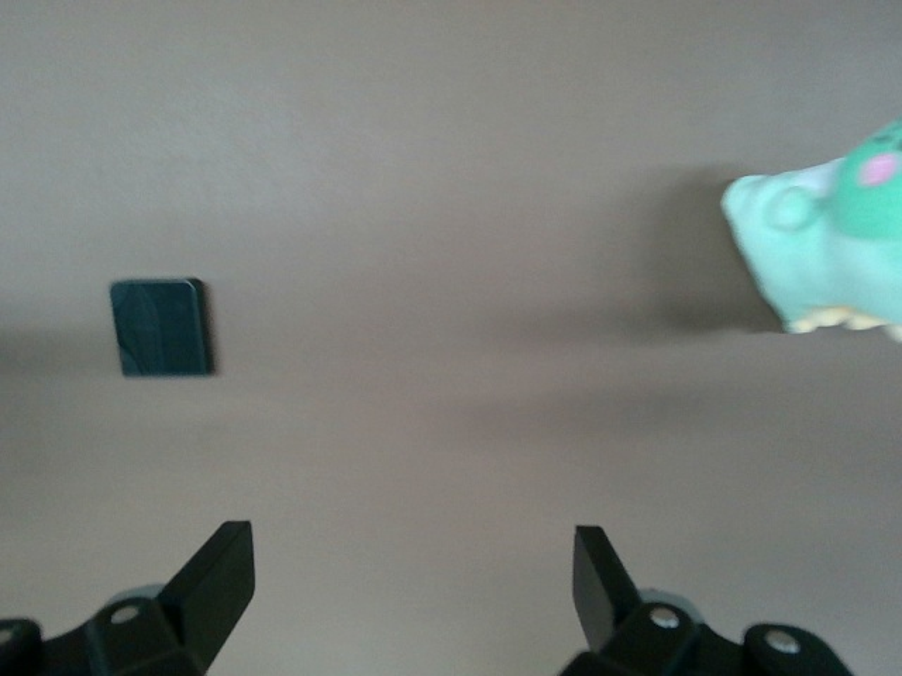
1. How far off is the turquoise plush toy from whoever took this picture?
340 mm
